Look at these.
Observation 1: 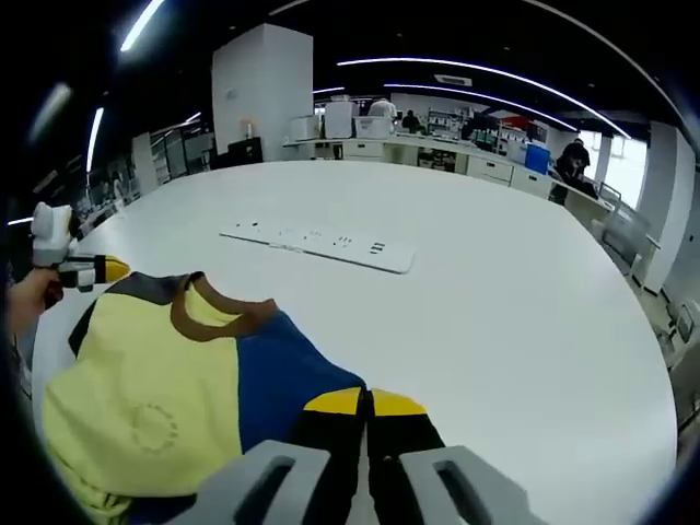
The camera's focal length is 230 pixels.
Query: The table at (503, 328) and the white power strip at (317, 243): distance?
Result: Measured point to point, the table at (503, 328) and the white power strip at (317, 243) are 0.226 m apart.
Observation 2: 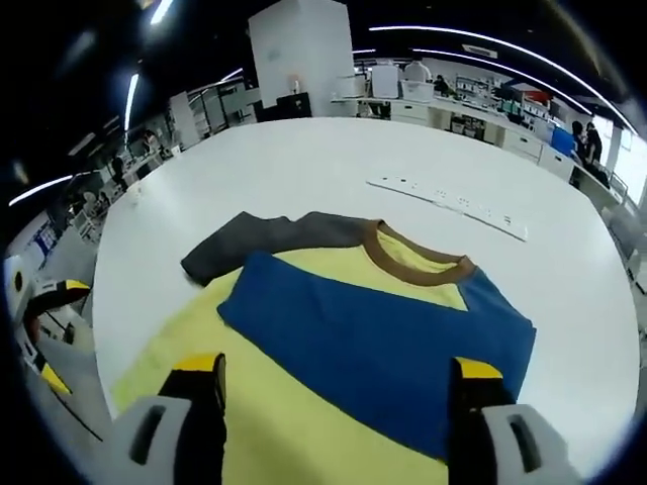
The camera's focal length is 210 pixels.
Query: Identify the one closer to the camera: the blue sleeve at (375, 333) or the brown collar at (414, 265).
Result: When the blue sleeve at (375, 333) and the brown collar at (414, 265) are compared by distance to the camera, the closer is the blue sleeve.
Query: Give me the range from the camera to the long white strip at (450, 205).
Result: Looking through the camera, the long white strip at (450, 205) is about 0.296 m away.
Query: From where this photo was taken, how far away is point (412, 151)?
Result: Point (412, 151) appears at a camera distance of 0.470 m.
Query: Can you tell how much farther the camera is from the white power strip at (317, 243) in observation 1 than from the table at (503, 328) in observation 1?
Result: The white power strip at (317, 243) in observation 1 sits deeper in the scene than the table at (503, 328) in observation 1, by 0.109 m.
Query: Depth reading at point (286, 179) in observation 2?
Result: From where the picture was taken, point (286, 179) in observation 2 is about 0.409 m away.
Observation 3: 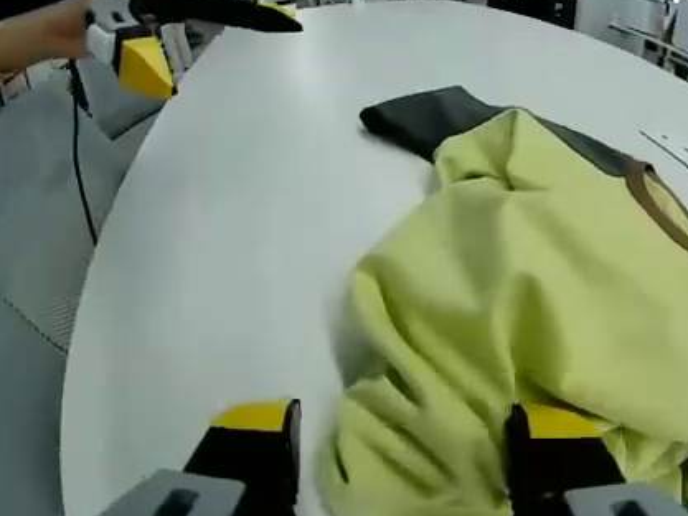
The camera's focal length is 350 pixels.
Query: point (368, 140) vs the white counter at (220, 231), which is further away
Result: For point (368, 140) versus the white counter at (220, 231), the deeper object is point (368, 140).
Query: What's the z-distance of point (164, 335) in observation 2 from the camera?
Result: Point (164, 335) in observation 2 has a depth from the camera of 0.185 m.
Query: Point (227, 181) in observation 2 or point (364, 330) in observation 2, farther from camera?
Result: When point (227, 181) in observation 2 and point (364, 330) in observation 2 are compared by camera distance, the farther is point (227, 181) in observation 2.
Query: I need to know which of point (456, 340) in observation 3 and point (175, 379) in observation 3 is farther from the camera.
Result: As for point (456, 340) in observation 3 and point (175, 379) in observation 3, the farther away is point (175, 379) in observation 3.
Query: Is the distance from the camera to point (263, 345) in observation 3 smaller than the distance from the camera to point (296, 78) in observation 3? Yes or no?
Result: yes
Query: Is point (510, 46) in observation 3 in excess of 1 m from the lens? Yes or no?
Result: no
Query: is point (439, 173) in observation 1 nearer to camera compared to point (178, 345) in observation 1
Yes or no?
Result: no
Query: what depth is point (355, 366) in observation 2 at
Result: The range from the camera to point (355, 366) in observation 2 is 0.154 m.
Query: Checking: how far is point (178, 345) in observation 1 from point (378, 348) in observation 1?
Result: The real-world distance between point (178, 345) in observation 1 and point (378, 348) in observation 1 is approximately 0.169 m.
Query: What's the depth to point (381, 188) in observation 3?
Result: Looking through the camera, point (381, 188) in observation 3 is about 0.235 m away.
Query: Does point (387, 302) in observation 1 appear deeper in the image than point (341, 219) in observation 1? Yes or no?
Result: no
